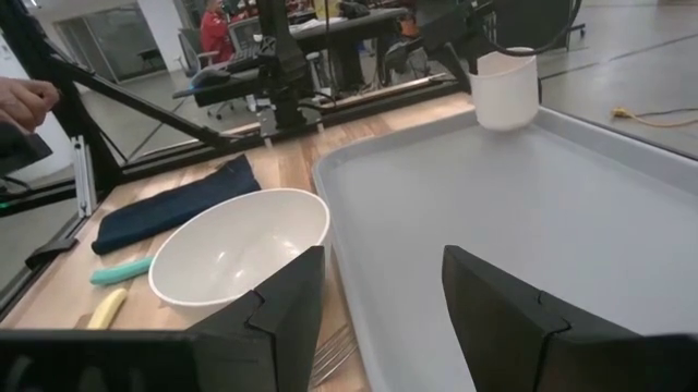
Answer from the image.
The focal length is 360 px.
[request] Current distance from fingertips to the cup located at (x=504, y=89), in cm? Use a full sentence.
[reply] The cup located at (x=504, y=89) lies roughly 43 cm from the fingertips.
